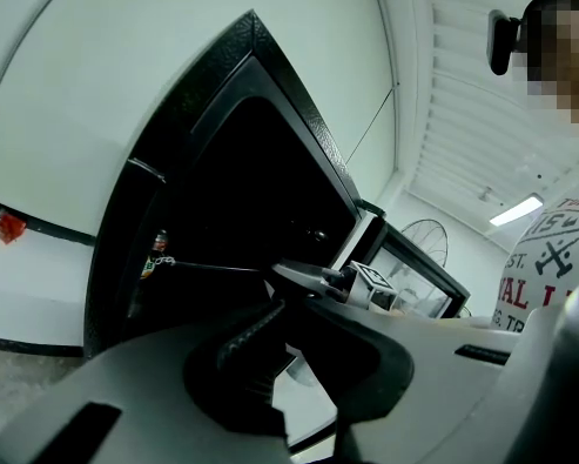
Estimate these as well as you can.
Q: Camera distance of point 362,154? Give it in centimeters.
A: Approx. 137.8 centimeters.
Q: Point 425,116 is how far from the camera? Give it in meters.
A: Approx. 1.416 meters.
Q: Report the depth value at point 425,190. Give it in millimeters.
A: Approx. 2671 millimeters.
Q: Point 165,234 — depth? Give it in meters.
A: Approx. 0.294 meters.
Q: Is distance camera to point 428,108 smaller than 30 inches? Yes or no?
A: No.
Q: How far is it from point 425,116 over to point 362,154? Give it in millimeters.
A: Approx. 1039 millimeters.
